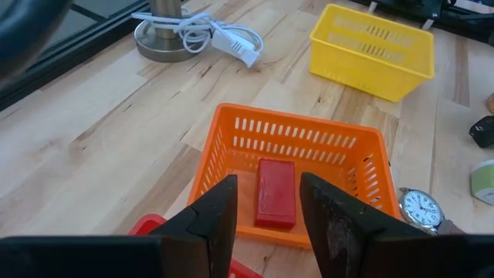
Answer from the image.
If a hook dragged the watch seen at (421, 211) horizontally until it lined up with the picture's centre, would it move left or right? left
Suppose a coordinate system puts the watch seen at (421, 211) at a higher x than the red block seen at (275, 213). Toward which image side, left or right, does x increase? right
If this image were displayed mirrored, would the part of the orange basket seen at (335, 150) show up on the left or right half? left
